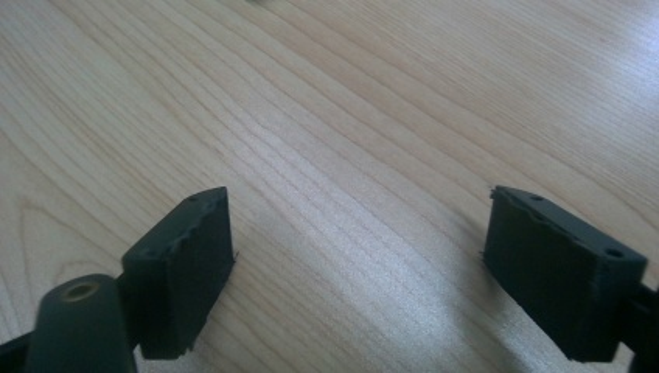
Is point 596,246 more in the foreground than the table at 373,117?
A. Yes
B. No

A.

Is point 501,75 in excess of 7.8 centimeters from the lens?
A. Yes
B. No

A.

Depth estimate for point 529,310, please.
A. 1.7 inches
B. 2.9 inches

B.

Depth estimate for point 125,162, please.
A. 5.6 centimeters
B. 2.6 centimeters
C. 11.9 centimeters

C.

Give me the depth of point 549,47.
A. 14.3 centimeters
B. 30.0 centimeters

A.

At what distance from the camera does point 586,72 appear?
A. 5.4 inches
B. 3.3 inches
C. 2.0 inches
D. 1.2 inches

A.

